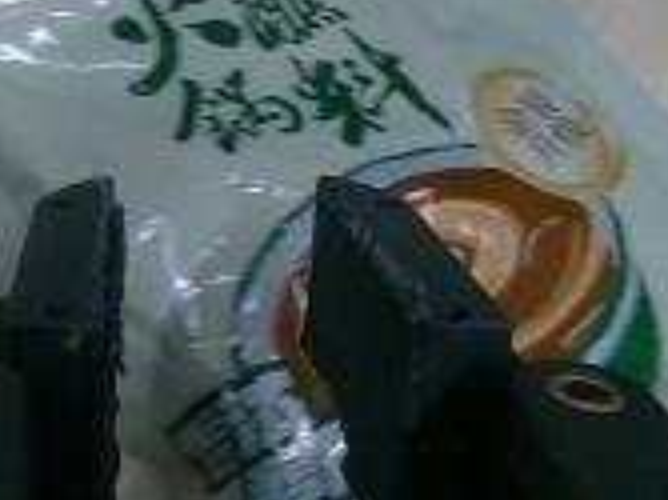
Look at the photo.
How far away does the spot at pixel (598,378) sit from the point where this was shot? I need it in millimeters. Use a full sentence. From the viewpoint of this photo, the spot at pixel (598,378) is 77 millimeters away.
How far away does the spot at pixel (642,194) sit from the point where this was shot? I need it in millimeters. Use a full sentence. From the viewpoint of this photo, the spot at pixel (642,194) is 161 millimeters away.
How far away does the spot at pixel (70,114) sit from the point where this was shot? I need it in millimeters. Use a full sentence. From the viewpoint of this photo, the spot at pixel (70,114) is 144 millimeters away.
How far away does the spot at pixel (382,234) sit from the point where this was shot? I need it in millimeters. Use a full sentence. From the viewpoint of this photo, the spot at pixel (382,234) is 89 millimeters away.
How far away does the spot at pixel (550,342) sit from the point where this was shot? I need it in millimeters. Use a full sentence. From the viewpoint of this photo, the spot at pixel (550,342) is 140 millimeters away.
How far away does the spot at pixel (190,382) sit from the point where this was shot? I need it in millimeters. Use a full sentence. From the viewpoint of this photo, the spot at pixel (190,382) is 123 millimeters away.
